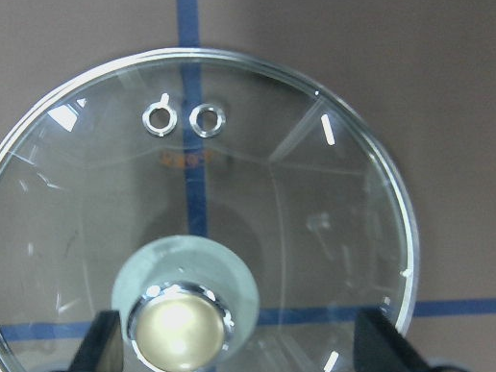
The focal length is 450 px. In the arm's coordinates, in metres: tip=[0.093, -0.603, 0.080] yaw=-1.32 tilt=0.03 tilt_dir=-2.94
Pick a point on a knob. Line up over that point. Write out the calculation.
Knob: at (178, 327)
Spot straight below the gripper: (233, 285)
Error right in the picture ≈ -0.023 m
Error up in the picture ≈ -0.009 m
Picture right, in the arm's axes = (cos(yaw), sin(yaw)) = (cos(-1.32), sin(-1.32)) = (0.248, -0.969)
Picture up, in the arm's axes = (-sin(yaw), cos(yaw)) = (0.969, 0.248)
Move = error right × picture right + error up × picture up = -0.023 × (0.248, -0.969) + (-0.009) × (0.969, 0.248) = (-0.014, 0.020) m
New position = tip + move = (0.093, -0.603) + (-0.014, 0.020) = (0.079, -0.583) m
Distance to move = √((-0.014)² + 0.020²) = 0.024 m
Lined up before the move (within 0.02 m)? 0.024 ≥ 0.02, so no
